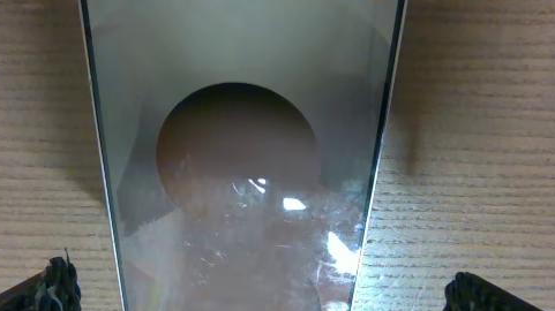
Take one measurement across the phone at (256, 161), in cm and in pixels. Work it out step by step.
Physical size ≈ 7.7 cm
Edges: (102, 161), (377, 161)
Size in the image = 377 - 102 = 275 px
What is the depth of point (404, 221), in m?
0.12
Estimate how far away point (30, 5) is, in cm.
9.7
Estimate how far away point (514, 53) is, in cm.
10.1
